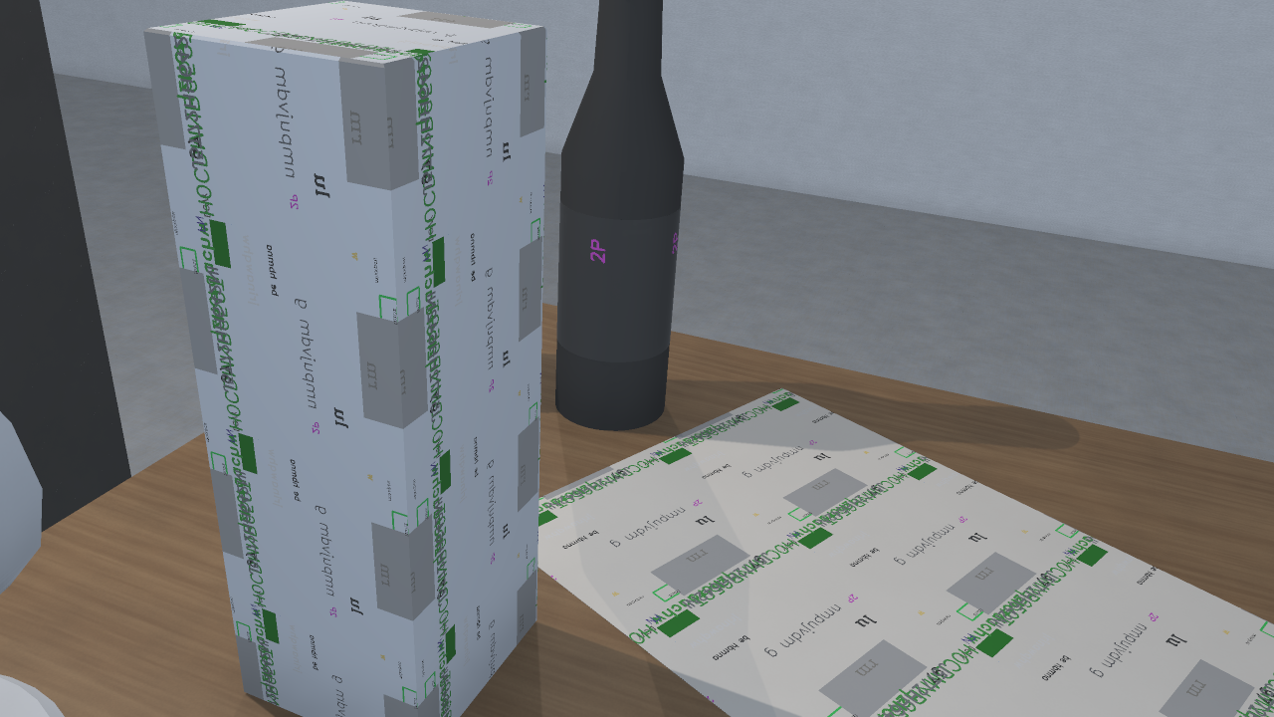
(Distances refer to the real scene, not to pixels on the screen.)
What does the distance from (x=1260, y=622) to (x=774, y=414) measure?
0.240 metres

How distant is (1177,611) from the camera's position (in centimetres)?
41.9

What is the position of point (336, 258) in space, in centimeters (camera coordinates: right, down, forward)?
(-7.6, -2.5, 25.6)

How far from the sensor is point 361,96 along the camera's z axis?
233mm

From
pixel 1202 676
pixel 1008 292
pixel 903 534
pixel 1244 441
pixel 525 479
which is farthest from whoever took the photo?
pixel 1008 292

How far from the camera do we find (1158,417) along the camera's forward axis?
188.8cm

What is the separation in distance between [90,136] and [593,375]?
10.639ft

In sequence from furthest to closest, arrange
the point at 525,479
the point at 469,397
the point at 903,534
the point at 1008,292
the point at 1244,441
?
the point at 1008,292 > the point at 1244,441 > the point at 903,534 > the point at 525,479 > the point at 469,397

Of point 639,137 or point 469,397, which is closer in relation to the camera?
point 469,397

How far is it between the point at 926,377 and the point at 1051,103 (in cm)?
118.2

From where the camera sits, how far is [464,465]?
0.307 m

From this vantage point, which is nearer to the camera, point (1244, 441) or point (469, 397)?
point (469, 397)

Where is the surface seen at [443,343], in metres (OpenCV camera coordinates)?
(-0.054, -0.004, 0.279)

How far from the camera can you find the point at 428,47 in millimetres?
251

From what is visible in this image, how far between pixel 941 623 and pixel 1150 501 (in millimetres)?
163

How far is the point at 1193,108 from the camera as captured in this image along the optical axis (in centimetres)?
261.3

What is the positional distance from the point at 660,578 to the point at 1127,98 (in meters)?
2.697

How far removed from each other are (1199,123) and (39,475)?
274.6 centimetres

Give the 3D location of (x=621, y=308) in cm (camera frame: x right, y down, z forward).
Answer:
(-0.8, -2.5, 49.4)

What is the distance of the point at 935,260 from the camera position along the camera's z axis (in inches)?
102.37

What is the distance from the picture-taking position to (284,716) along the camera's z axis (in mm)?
341

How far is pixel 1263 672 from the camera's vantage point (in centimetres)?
38.9
